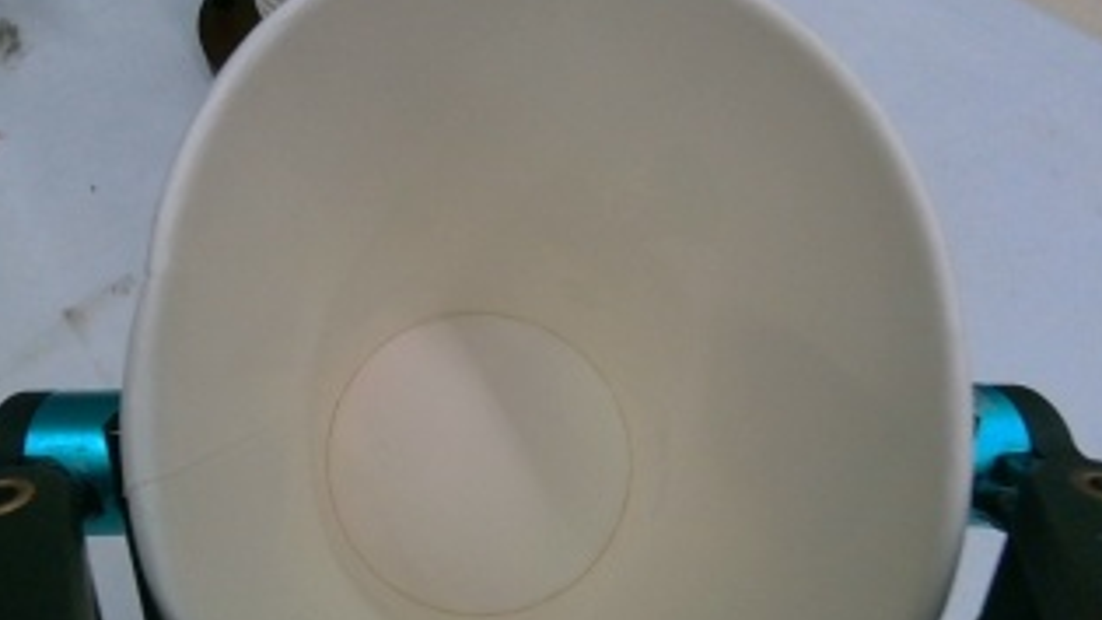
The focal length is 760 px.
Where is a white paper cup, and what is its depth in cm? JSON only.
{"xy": [544, 401], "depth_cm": 11.3}
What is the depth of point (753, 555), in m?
0.08
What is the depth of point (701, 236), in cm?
8.9
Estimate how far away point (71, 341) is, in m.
0.22
